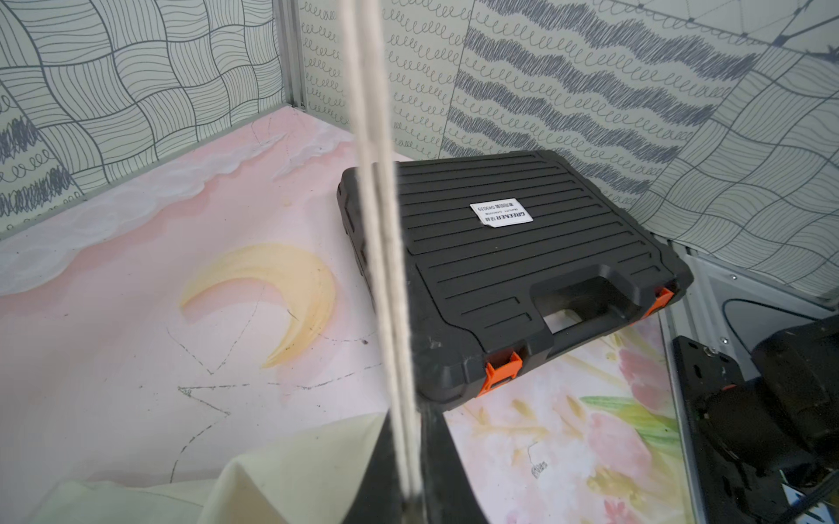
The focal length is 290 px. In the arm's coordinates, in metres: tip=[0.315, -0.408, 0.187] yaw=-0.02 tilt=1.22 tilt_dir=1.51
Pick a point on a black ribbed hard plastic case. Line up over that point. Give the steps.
Black ribbed hard plastic case: pixel (523, 255)
Where the gripper would land: (385, 492)
Gap right in the picture ≈ 0.131 m
Gap up in the picture ≈ 0.186 m
Picture right, in the arm's axes = (cos(yaw), sin(yaw)) = (cos(-0.02), sin(-0.02)) = (1.000, -0.020)
Picture up, in the arm's axes = (-sin(yaw), cos(yaw)) = (0.020, 1.000)
Move = gap right × picture right + gap up × picture up = 0.131 × (1.000, -0.020) + 0.186 × (0.020, 1.000) = (0.135, 0.183) m
Target = tip + move = (0.315, -0.408) + (0.135, 0.183) = (0.450, -0.225) m
Distance to move = √(0.135² + 0.183²) = 0.227 m
Lined up before the move (within 0.02 m)? 0.227 ≥ 0.02, so no
